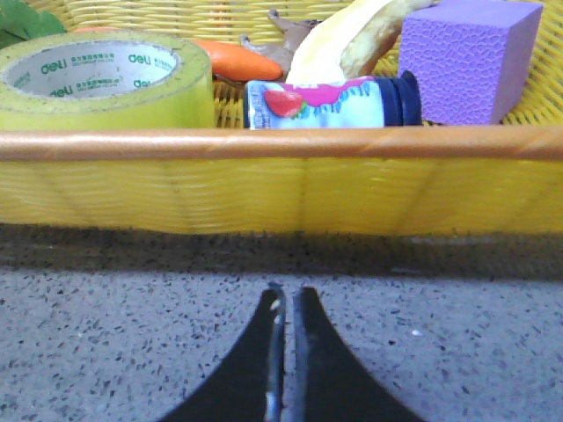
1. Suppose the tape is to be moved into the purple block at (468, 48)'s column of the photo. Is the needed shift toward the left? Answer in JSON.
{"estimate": "no"}
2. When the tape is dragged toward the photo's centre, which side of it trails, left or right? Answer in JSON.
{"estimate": "left"}
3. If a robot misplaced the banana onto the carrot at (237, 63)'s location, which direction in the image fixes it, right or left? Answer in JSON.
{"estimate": "right"}
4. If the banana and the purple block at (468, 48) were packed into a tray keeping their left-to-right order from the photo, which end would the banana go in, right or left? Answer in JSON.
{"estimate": "left"}
